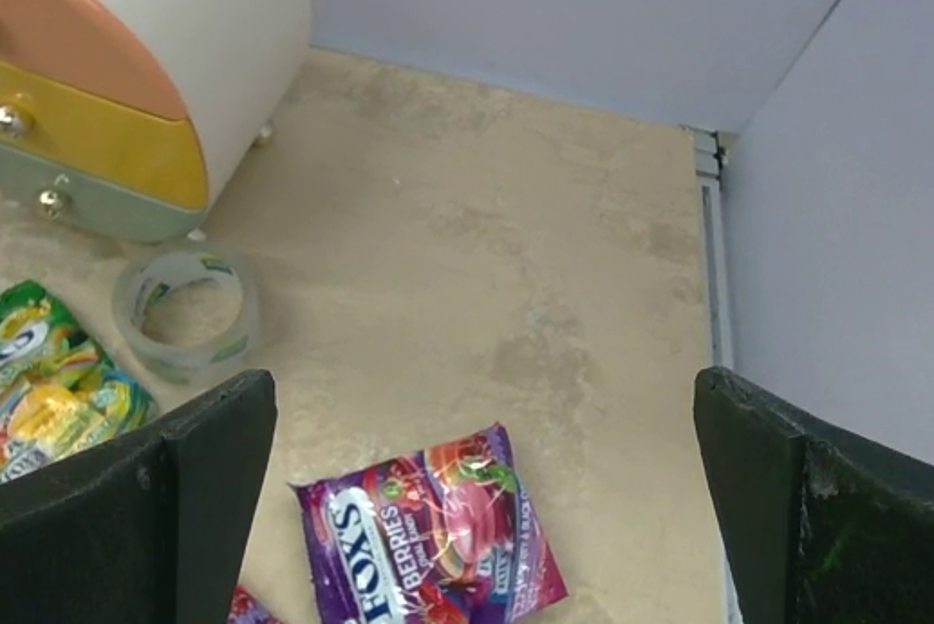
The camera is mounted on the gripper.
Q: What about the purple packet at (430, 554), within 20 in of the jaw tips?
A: yes
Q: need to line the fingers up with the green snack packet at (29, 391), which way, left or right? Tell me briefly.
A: Left.
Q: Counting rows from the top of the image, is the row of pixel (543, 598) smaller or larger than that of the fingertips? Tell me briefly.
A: The row number is larger for pixel (543, 598).
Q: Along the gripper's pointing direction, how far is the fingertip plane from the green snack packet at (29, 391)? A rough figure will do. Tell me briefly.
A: 6 in more.
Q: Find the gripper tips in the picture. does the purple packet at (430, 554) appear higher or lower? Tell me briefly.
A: In the picture, the purple packet at (430, 554) appears lower than the gripper tips.
